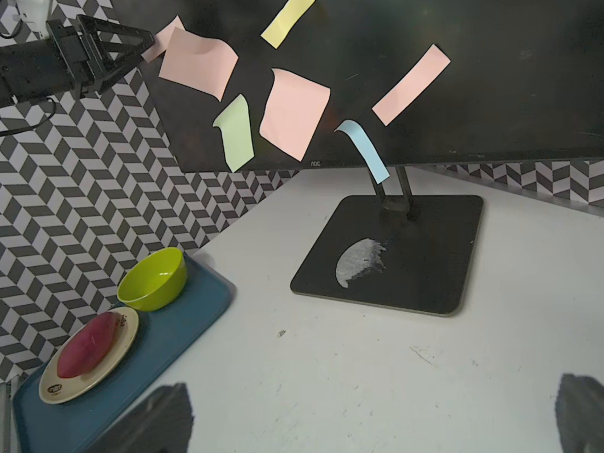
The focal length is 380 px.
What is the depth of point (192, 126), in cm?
53.2
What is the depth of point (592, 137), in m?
0.268
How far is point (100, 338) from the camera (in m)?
0.564
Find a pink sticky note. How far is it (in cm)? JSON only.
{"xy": [292, 109], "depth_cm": 40.4}
